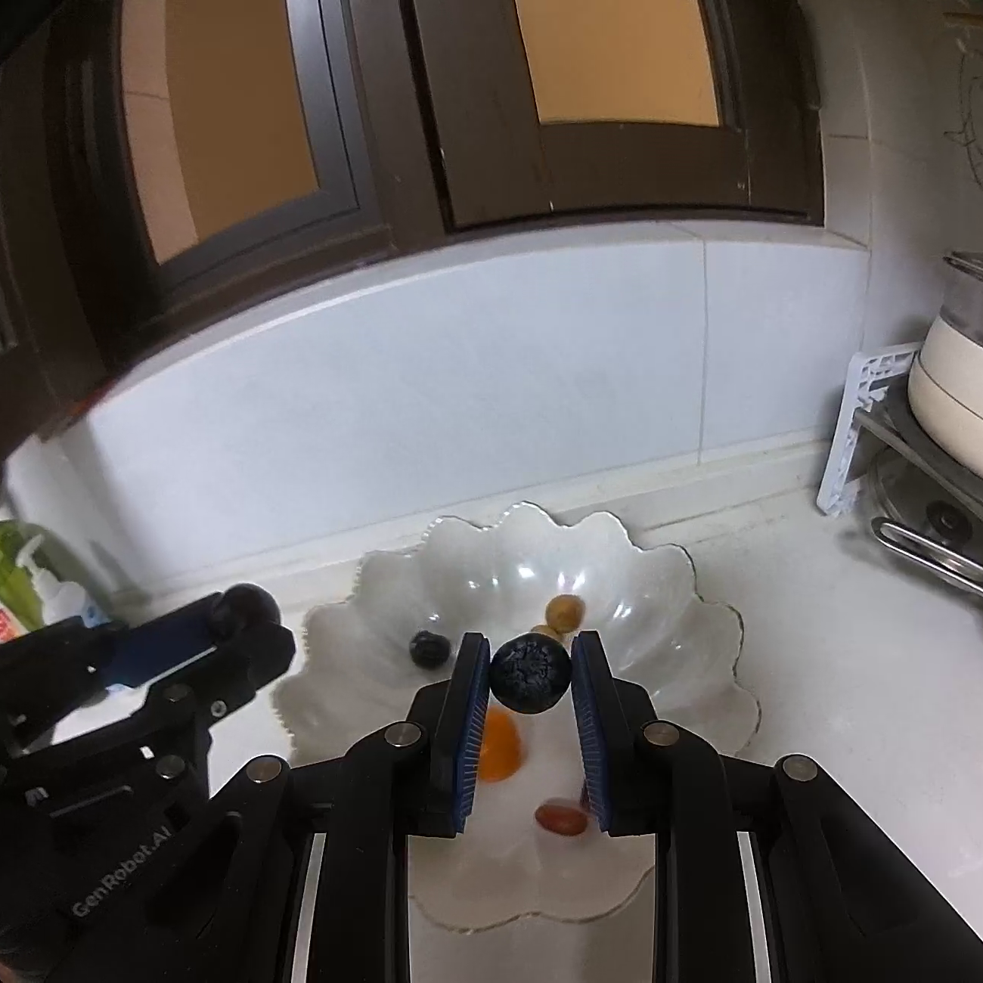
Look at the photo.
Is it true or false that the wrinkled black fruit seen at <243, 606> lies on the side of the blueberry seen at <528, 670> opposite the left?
false
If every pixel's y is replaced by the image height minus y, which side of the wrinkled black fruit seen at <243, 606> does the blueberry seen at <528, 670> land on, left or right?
right
